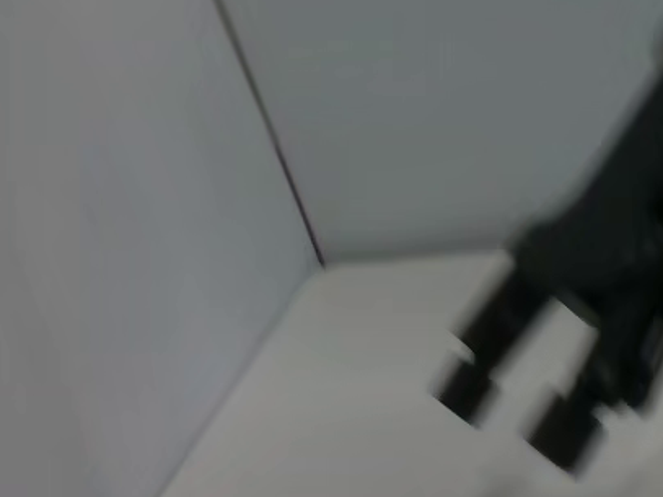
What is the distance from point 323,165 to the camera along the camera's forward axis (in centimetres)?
80.8

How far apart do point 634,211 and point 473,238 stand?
18.78 inches

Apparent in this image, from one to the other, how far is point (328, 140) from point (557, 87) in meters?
0.187

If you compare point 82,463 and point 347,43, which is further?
point 347,43

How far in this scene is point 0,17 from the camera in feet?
1.824

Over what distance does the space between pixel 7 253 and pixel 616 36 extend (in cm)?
43.2

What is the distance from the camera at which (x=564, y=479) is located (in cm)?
55.7

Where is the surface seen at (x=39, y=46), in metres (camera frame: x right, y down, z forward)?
(-0.167, -0.116, 0.580)

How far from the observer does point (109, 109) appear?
0.626 metres

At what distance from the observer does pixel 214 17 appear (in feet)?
2.408

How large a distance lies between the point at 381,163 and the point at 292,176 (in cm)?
7.6

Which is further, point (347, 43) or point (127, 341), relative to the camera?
point (347, 43)

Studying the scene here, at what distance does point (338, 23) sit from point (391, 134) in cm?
9.6

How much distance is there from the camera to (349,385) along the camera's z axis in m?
0.697

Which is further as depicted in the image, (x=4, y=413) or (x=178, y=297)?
(x=178, y=297)

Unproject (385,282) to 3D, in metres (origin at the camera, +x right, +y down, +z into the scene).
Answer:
(0.044, 0.028, 0.809)

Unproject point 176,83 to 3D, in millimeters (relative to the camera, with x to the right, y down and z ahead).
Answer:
(-106, -114, 689)

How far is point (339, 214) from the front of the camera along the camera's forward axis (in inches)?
32.51

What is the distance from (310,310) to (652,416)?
0.308m

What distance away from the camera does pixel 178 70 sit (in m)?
0.692

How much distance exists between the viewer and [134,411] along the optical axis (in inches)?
24.61
